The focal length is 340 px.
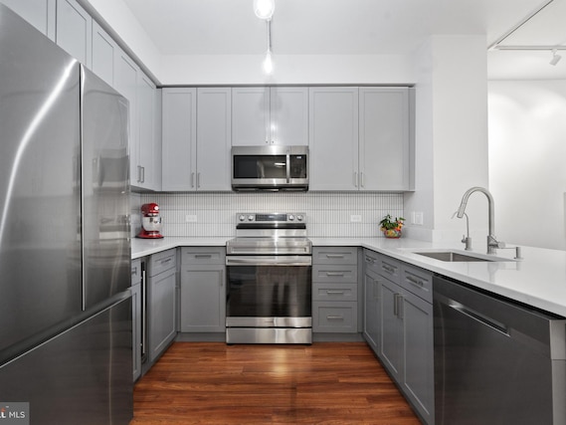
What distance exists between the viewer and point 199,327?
3.14 m

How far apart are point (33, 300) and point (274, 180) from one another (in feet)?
8.49

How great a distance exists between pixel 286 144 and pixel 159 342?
2.13 m

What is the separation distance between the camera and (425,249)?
248cm

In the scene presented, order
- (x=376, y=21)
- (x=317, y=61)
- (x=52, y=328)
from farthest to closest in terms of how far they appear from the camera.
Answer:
(x=317, y=61), (x=376, y=21), (x=52, y=328)

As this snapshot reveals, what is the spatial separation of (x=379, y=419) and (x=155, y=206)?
2.58 metres

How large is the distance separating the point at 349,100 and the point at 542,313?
2862 millimetres

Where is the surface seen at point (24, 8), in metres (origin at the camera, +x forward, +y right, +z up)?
(1.50, -1.14, 0.90)

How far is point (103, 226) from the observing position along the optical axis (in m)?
1.41

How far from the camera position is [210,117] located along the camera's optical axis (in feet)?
11.4

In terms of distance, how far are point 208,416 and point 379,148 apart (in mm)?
2761

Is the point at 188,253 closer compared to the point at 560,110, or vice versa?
the point at 188,253

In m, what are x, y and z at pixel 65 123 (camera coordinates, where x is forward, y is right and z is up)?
(1.15, -0.74, 0.30)

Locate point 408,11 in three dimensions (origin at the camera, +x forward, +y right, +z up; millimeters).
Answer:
(2685, 970, 1558)

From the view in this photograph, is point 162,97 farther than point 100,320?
Yes

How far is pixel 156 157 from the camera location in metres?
3.38

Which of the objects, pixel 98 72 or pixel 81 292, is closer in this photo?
pixel 81 292

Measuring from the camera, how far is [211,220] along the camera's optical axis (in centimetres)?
378

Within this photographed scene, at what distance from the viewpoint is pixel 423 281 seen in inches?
73.0

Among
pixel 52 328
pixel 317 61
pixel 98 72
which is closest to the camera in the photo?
pixel 52 328

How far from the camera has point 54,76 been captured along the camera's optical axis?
3.59 ft

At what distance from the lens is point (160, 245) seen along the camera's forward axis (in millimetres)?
2819

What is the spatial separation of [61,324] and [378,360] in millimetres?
2344
